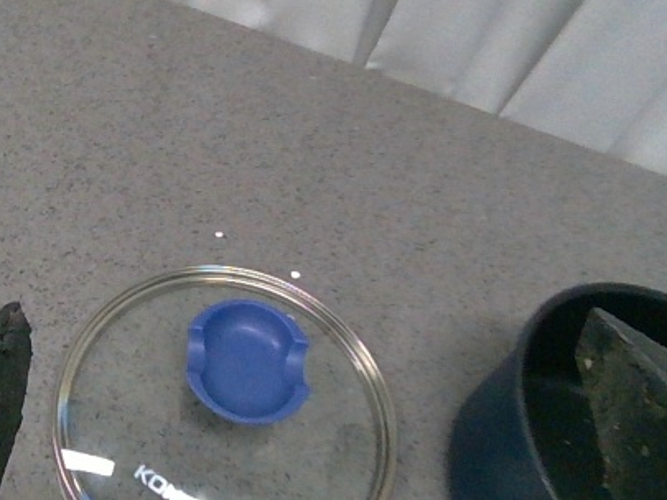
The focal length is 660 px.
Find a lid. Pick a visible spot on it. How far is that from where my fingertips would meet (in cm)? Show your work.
Where the fingertips would meet: at (304, 328), depth: about 10.2 cm
Lid: at (223, 486), depth: about 30.0 cm
Forward = object depth - fingertip depth = 30.0 - 10.2 = 19.8 cm
Right of the fingertips: about -1.7 cm
Down from the fingertips: about 10.8 cm
Distance = sqrt(forward^2 + right^2 + down^2) = sqrt(19.8^2 + (-1.7)^2 + 10.8^2) = 22.6 cm
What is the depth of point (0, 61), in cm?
48.1
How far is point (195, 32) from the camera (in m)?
0.56
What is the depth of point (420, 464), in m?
0.33
